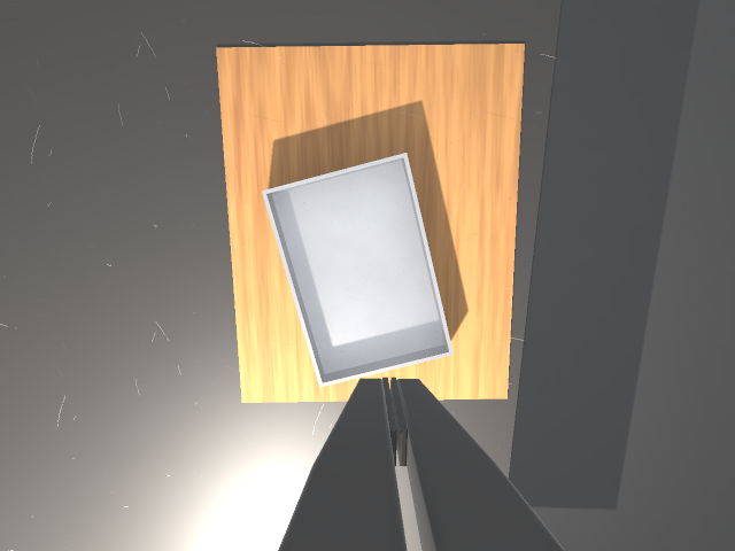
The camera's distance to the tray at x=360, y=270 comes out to 0.35 metres.
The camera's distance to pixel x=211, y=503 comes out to 0.40 metres.
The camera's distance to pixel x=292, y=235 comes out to 0.35 metres.
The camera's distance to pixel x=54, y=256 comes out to 0.35 metres.
